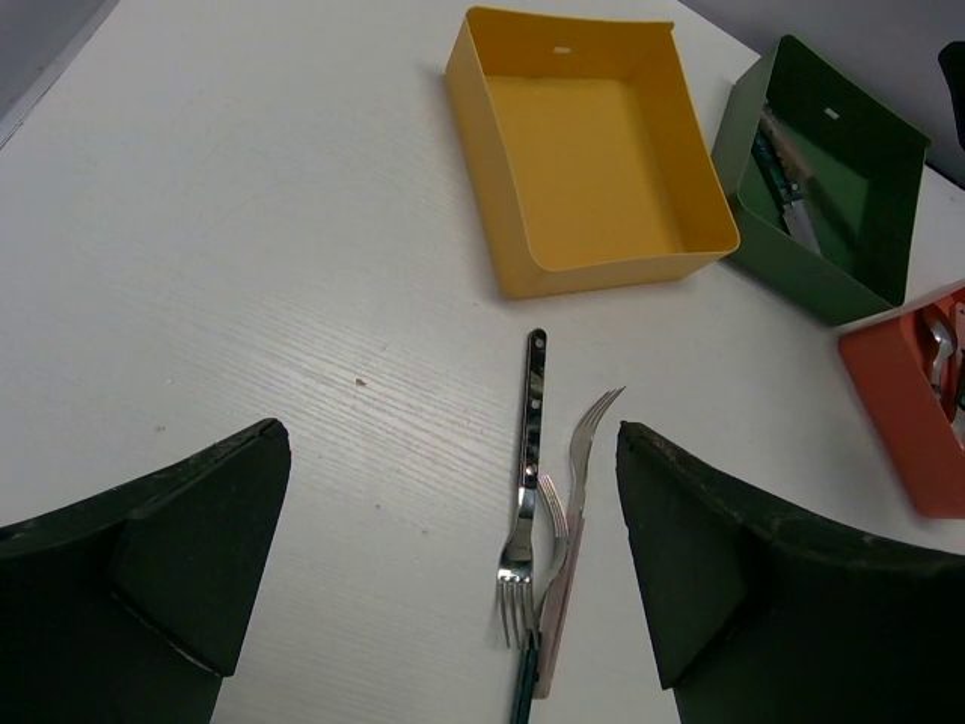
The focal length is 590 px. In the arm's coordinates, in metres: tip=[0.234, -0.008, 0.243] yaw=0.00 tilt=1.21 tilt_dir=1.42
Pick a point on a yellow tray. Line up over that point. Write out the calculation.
Yellow tray: at (603, 264)
Spot straight below the gripper: (326, 500)
Offset right in the picture ≈ 0.167 m
Offset up in the picture ≈ 0.159 m
Picture right, in the arm's axes = (cos(yaw), sin(yaw)) = (cos(0.00), sin(0.00)) = (1.000, 0.000)
Picture up, in the arm's axes = (-sin(yaw), cos(yaw)) = (0.000, 1.000)
Move = offset right × picture right + offset up × picture up = 0.167 × (1.000, 0.000) + 0.159 × (0.000, 1.000) = (0.167, 0.159) m
New position = tip + move = (0.234, -0.008) + (0.167, 0.159) = (0.401, 0.151) m
Distance to move = √(0.167² + 0.159²) = 0.231 m
Lined up to begin with (within 0.02 m)? 0.231 ≥ 0.02, so no
